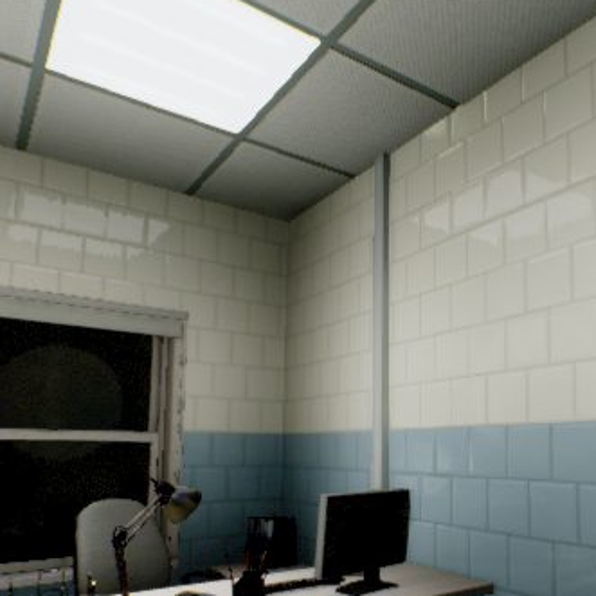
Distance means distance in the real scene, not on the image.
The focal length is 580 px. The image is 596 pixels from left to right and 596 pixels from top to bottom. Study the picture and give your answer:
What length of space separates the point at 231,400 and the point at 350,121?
83.4 inches

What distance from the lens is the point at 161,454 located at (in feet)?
13.5

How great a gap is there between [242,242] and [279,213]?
0.37m

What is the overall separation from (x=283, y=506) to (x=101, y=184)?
2.56 meters

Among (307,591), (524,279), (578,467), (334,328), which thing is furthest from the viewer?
(334,328)

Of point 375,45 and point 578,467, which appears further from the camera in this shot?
point 375,45

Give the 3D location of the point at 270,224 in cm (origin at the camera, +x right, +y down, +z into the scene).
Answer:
(-16, -54, 482)

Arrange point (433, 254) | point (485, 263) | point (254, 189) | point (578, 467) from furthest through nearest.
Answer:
point (254, 189) > point (433, 254) > point (485, 263) > point (578, 467)

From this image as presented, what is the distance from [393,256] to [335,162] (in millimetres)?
765

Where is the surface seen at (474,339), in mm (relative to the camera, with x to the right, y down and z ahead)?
(883, 210, 2755)

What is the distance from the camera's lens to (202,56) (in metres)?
3.01

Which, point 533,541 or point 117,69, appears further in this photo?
point 117,69

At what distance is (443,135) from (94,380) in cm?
274

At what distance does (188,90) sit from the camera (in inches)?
129

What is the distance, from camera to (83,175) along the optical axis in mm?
4252

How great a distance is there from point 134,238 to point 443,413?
2.51 metres

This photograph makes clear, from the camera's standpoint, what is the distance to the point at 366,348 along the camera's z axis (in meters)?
3.60

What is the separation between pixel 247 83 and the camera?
10.4 ft

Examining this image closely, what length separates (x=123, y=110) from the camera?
11.6ft

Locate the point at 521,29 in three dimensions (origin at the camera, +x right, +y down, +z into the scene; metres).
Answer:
(0.99, -1.14, 2.58)

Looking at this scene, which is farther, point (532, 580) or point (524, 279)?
point (524, 279)

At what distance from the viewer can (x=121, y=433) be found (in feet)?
13.3

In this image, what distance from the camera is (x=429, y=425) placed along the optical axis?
9.66ft
